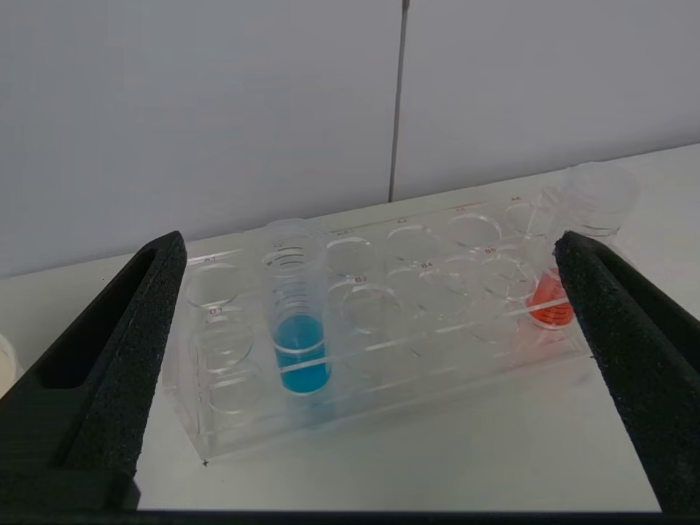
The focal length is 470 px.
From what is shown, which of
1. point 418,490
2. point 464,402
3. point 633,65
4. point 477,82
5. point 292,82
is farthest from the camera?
point 633,65

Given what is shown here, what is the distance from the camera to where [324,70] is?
0.315m

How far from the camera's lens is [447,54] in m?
0.335

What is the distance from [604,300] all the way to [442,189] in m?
0.340

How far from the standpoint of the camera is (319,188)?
1.267 feet

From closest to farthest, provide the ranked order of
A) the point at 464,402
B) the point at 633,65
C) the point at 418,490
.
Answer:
the point at 418,490
the point at 464,402
the point at 633,65

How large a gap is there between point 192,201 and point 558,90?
309 mm

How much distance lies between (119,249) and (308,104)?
0.620ft

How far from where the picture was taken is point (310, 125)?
1.122ft

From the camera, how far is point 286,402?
0.895 feet

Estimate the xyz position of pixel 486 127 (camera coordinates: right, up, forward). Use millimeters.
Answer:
(114, 113, 397)

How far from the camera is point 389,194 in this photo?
413 millimetres

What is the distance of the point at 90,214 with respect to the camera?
13.26 inches

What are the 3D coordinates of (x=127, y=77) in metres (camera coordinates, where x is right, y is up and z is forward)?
(-0.136, 0.112, 0.279)

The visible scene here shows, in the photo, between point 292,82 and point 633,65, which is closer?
point 292,82

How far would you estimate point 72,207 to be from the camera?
12.93 inches

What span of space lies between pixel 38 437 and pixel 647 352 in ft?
0.328

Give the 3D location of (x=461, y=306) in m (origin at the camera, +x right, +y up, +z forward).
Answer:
(0.070, -0.028, 0.300)

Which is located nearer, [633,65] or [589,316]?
[589,316]

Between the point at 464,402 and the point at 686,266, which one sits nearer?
the point at 464,402

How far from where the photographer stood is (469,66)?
0.349 meters

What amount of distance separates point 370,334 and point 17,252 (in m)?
0.272
